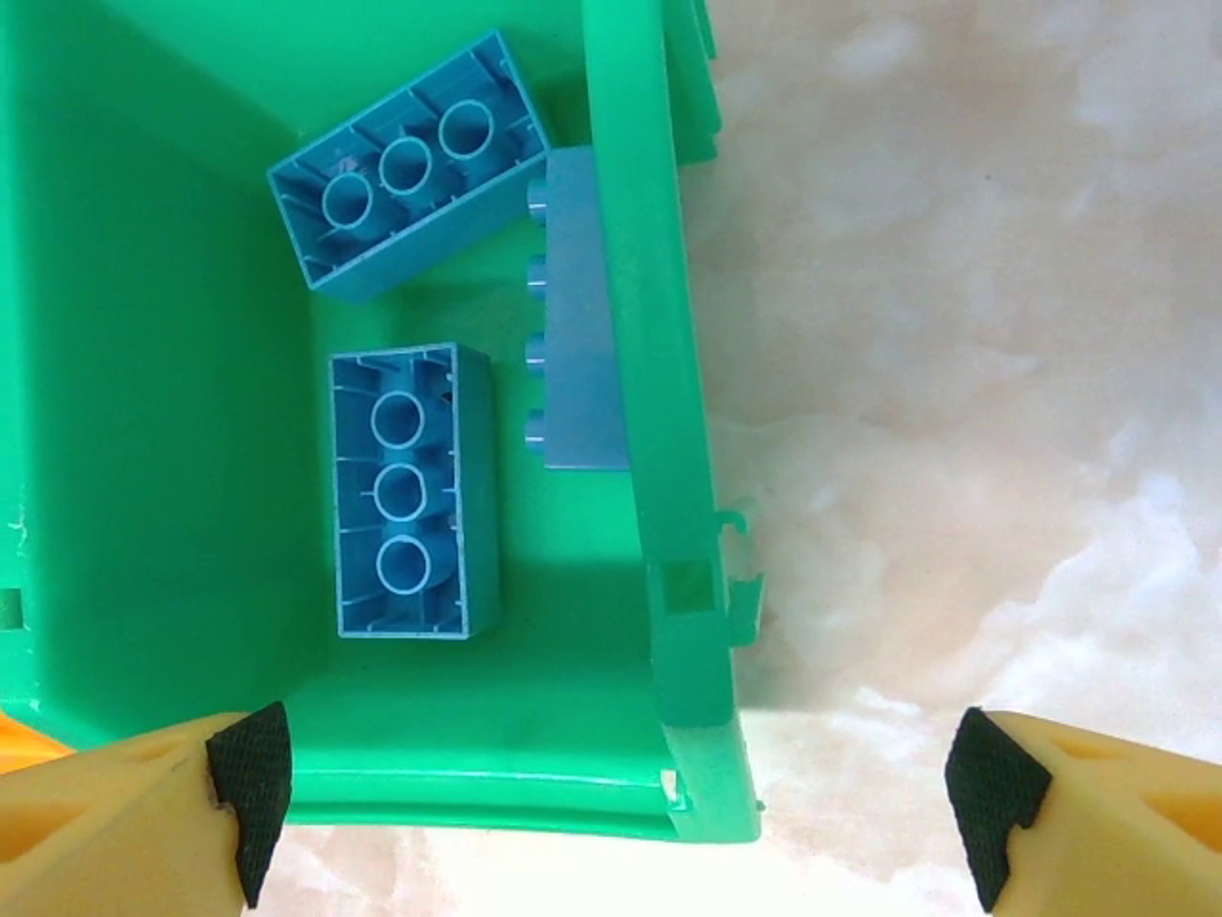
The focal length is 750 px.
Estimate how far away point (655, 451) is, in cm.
9.7
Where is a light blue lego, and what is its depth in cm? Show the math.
Pixel: (426, 172)
Endpoints: (297, 251), (534, 107)
Span in pixels = sqrt((534 - 297)^2 + (251 - 107)^2) = 277 px
Actual span ≈ 6.3 cm
Depth = focal length * actual span / span in pixels = 750 * 6.3 / 277 = 17.1 cm
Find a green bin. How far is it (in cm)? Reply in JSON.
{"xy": [167, 342], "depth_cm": 15.1}
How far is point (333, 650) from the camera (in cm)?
19.2
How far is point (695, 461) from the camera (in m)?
0.096
